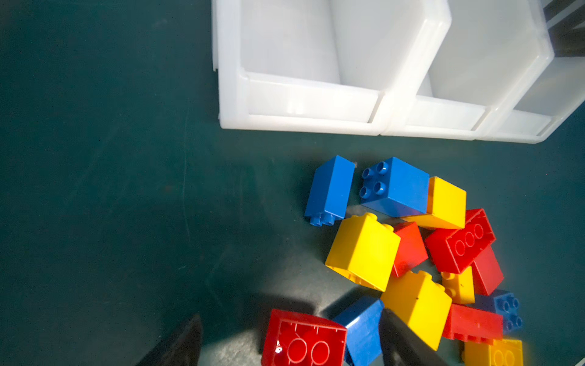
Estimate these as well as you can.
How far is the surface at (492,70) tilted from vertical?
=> Roughly 2°.
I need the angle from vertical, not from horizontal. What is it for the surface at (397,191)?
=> Roughly 89°.
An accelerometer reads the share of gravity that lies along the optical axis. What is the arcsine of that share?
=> Roughly 67°.
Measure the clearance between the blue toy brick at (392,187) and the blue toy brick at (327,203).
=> Roughly 2.6 centimeters.
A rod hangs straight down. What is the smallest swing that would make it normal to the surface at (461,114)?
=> Roughly 35°.
